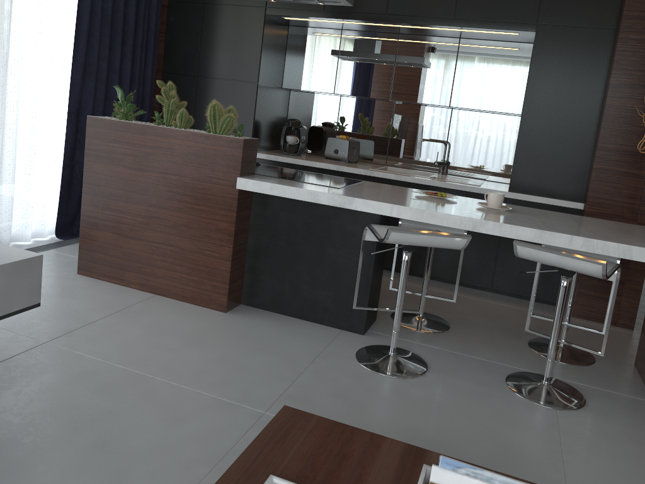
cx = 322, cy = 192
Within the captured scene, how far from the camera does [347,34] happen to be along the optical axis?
473 centimetres

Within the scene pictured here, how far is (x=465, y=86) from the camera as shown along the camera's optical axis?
445cm

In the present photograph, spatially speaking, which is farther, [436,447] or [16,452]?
[436,447]

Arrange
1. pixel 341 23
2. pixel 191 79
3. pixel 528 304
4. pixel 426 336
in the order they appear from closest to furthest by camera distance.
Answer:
pixel 426 336 → pixel 528 304 → pixel 341 23 → pixel 191 79

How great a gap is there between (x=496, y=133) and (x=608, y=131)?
3.57ft

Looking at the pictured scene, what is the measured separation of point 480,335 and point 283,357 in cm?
124

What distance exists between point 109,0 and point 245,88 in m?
1.20

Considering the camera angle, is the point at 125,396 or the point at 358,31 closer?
the point at 125,396

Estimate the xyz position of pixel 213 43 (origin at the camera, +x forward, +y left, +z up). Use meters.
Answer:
(4.64, 0.91, 1.24)

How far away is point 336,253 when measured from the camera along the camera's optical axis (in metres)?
3.00

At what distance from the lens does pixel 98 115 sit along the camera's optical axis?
427cm

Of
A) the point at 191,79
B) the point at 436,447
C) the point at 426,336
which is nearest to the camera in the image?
the point at 436,447

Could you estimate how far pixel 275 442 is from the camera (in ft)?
4.48

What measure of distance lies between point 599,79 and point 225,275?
8.99 ft

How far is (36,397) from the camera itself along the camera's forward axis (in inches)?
80.0

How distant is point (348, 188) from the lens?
9.91 feet

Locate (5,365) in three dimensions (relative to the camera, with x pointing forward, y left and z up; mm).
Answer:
(2229, 1268, -692)

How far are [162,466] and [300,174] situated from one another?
192 cm

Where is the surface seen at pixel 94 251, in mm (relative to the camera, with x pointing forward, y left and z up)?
(3329, 1363, -356)

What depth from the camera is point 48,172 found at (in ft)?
13.0

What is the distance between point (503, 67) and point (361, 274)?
2.30 metres

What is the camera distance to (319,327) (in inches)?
119

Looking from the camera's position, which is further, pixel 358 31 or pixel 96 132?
pixel 358 31
